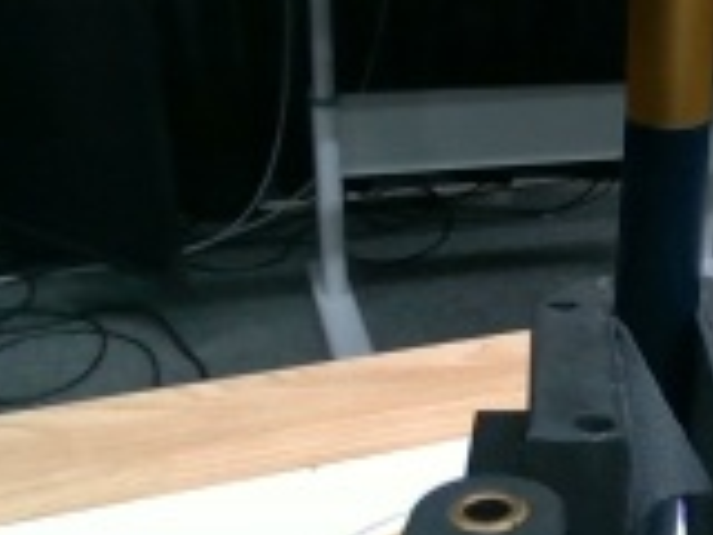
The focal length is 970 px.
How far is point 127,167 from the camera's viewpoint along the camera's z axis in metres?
1.559

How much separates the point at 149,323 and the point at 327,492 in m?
1.512

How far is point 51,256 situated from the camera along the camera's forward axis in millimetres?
1998

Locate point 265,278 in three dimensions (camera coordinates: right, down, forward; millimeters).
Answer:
(-167, 24, 1964)

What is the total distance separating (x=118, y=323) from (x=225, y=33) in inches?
21.53

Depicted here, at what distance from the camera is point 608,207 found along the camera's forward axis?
214.3cm

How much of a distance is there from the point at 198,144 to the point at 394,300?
443 millimetres

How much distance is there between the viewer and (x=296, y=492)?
0.367 metres

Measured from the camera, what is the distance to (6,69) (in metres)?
1.587

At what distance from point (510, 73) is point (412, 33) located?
18.9 cm

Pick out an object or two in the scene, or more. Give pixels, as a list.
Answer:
- pen [666, 118]

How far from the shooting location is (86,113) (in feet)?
5.087

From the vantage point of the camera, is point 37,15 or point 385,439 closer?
point 385,439

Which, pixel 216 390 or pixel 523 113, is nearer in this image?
pixel 216 390

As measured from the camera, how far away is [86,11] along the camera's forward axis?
1476mm

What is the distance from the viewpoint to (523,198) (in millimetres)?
2200

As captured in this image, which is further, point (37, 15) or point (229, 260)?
point (229, 260)

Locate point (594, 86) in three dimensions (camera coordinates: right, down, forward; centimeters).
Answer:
(43.4, -32.9, 173.1)
